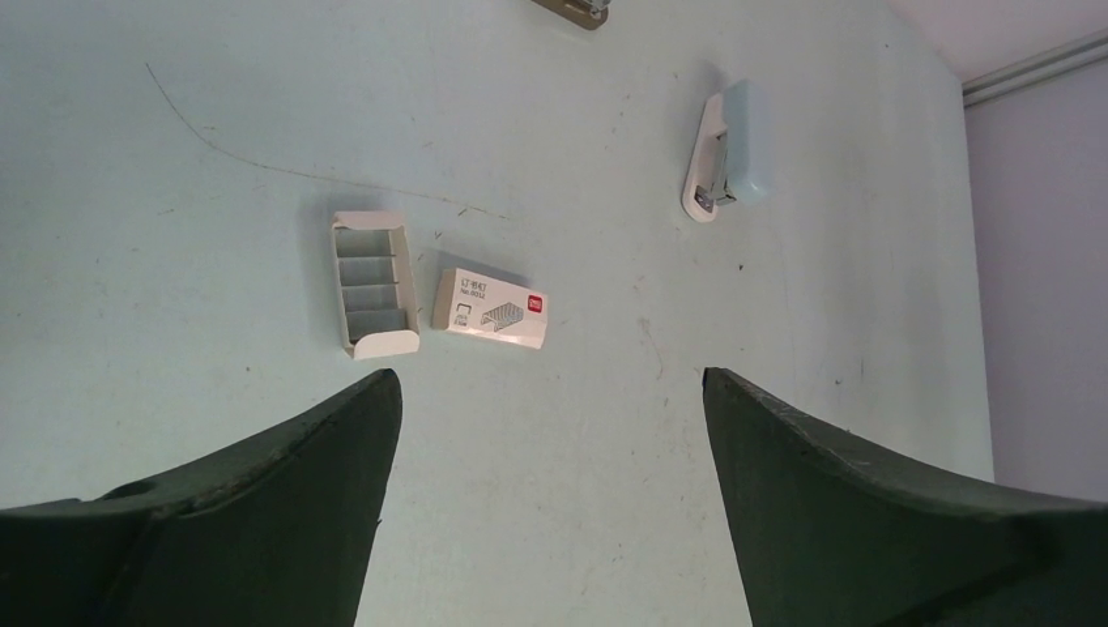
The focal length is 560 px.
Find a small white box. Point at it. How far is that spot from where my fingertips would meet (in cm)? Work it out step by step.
Where the fingertips would meet: pixel (551, 382), depth ≈ 14.9 cm
Small white box: pixel (486, 307), depth ≈ 27.1 cm
Forward = object depth - fingertip depth = 27.1 - 14.9 = 12.2 cm
Right of the fingertips ≈ -3.2 cm
Down from the fingertips ≈ -2.2 cm
Total distance = sqrt(forward^2 + right^2 + down^2) = sqrt(12.2^2 + (-3.2)^2 + (-2.2)^2) = 12.8 cm
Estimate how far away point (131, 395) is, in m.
0.20
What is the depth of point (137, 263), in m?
0.21
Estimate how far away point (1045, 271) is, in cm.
71.5
